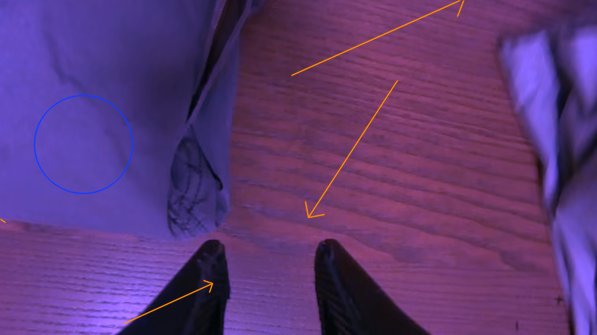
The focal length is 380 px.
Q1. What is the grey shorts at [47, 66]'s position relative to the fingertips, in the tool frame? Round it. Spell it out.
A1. Left: nine centimetres, up: two centimetres, forward: eight centimetres

